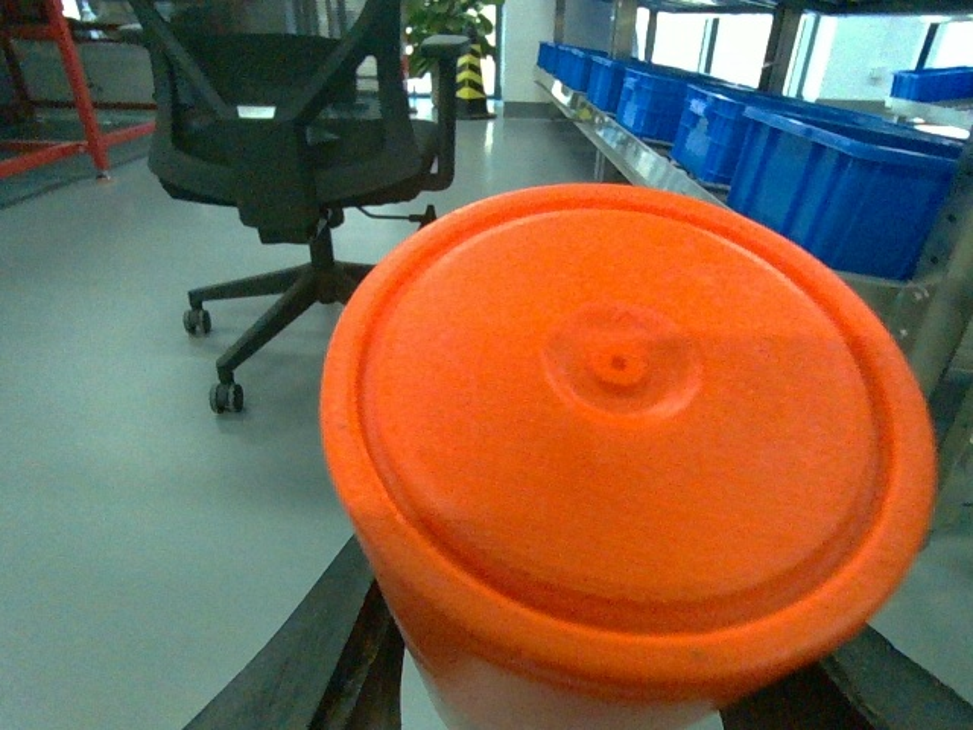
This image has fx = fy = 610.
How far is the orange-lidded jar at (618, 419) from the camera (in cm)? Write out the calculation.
Physical size ≈ 5.7 cm
Opposite edges: (514, 191), (743, 694)
Apparent size = √((743 − 514)² + (694 − 191)²) = 553 px
Distance from the camera = focal length × physical size / apparent size = 610 × 5.7 / 553 = 6.3 cm
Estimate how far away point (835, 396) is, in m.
0.062
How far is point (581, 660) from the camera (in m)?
0.059
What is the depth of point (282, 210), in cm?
99.0
